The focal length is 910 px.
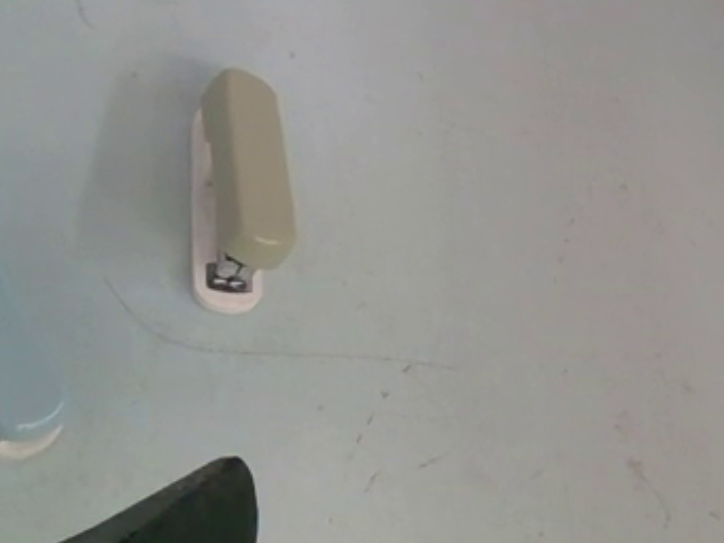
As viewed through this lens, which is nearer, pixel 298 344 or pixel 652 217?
pixel 298 344

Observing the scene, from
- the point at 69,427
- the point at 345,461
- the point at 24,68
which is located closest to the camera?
the point at 69,427

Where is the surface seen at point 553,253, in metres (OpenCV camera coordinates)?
(0.110, -0.010, 0.515)

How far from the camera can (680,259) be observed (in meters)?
0.555

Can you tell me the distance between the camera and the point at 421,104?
0.526 metres

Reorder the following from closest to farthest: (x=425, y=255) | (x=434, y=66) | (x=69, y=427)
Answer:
(x=69, y=427), (x=425, y=255), (x=434, y=66)

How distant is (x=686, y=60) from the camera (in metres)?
0.656

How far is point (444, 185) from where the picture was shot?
1.656 ft

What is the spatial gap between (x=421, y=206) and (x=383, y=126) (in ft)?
0.165

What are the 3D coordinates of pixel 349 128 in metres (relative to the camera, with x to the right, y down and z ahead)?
(-0.004, -0.074, 0.498)

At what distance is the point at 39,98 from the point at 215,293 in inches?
4.52

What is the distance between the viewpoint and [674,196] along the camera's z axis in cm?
58.0

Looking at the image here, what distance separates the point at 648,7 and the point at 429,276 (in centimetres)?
32.8

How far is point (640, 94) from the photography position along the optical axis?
614 mm

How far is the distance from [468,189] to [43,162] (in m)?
0.212

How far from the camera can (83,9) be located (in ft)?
1.537

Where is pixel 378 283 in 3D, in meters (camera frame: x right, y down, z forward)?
(0.010, 0.006, 0.458)

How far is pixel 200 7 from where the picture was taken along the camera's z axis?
49.7 cm

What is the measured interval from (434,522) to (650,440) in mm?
145

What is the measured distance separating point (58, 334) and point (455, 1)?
1.067 feet

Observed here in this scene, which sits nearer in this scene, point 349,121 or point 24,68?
point 24,68

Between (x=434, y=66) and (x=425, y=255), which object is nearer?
(x=425, y=255)

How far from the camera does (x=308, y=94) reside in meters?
0.498
